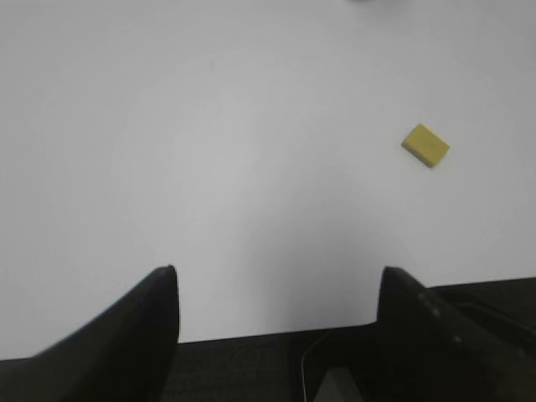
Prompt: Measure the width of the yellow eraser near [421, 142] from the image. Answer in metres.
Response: Best guess: 0.031 m.

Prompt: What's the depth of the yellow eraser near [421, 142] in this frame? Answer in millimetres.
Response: It's 340 mm away.

